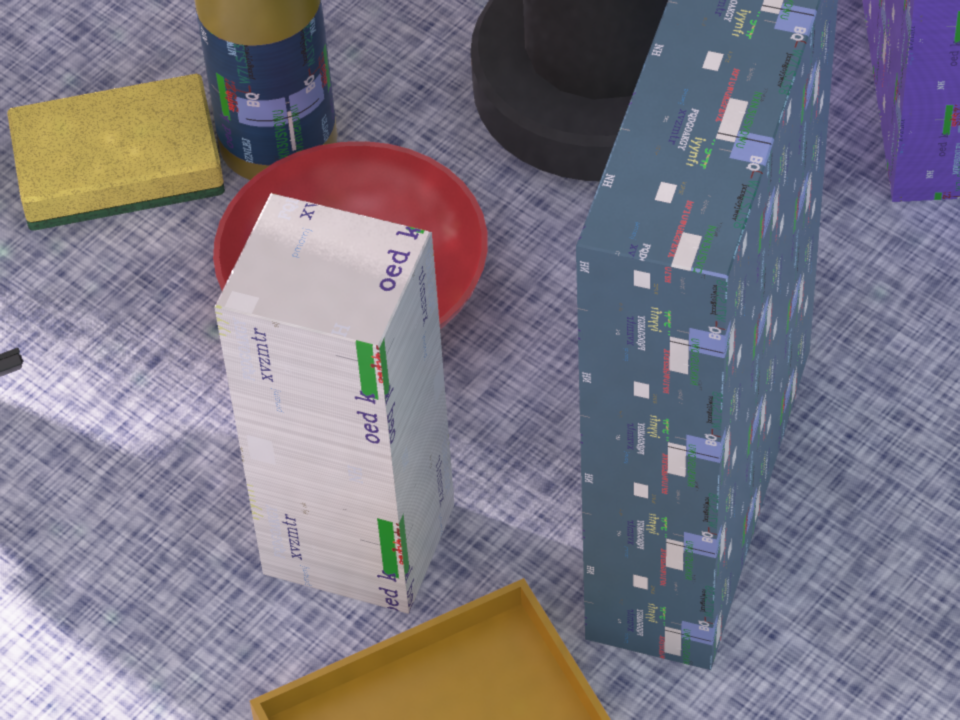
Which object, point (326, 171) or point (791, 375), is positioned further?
point (326, 171)

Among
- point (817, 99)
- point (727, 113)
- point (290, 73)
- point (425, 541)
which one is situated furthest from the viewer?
point (290, 73)

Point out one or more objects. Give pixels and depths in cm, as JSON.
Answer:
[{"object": "sponge", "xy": [115, 152], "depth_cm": 151.9}]

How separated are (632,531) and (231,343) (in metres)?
0.191

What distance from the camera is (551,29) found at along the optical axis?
4.881 ft

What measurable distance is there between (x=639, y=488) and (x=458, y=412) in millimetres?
210

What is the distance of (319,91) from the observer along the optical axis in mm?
1500

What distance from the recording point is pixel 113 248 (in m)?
1.513

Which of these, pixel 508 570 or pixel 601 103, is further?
pixel 601 103

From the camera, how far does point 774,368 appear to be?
132.8 centimetres

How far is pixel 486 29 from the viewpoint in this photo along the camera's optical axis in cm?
154.7

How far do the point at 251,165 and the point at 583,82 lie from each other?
177 mm

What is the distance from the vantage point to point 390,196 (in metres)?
1.509

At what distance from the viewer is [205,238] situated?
4.968 ft

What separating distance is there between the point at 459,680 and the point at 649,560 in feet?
0.382

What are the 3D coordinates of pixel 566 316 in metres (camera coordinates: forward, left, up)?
(1.474, -0.043, 0.022)

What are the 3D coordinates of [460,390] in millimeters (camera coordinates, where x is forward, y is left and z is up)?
(1449, 10, -15)

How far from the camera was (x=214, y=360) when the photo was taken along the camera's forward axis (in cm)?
146.7
